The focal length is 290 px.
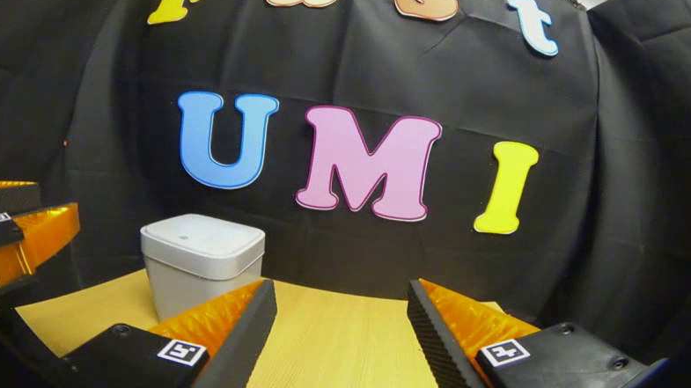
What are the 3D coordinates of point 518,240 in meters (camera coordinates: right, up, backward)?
(0.566, -0.190, -0.795)

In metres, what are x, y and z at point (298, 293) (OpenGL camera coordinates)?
(-0.146, -0.368, -0.852)

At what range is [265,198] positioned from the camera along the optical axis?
2.628 ft

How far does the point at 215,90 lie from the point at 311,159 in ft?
1.234

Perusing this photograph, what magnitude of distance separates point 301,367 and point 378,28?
3.296 feet

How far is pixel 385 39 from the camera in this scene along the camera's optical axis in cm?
68.3

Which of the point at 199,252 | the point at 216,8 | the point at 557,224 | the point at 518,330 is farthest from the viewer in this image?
the point at 557,224

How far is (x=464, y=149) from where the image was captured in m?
0.729

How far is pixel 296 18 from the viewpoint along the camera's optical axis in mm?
682

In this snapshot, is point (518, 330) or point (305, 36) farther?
point (305, 36)

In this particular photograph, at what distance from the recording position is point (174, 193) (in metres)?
0.801

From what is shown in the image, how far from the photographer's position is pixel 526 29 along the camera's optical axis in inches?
25.25

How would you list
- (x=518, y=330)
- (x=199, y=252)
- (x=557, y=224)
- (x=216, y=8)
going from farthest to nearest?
(x=557, y=224) > (x=216, y=8) > (x=199, y=252) > (x=518, y=330)

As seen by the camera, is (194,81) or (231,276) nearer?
(231,276)

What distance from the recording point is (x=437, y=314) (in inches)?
4.25

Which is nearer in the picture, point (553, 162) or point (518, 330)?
point (518, 330)

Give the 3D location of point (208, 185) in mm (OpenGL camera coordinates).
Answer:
(-418, 22, -789)

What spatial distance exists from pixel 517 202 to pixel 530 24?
697 millimetres

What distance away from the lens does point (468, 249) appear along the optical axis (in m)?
0.812

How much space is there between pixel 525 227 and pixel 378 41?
2.614 feet

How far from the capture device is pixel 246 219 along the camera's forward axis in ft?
2.724

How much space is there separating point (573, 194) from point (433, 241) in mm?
556

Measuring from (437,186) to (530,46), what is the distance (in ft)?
2.065
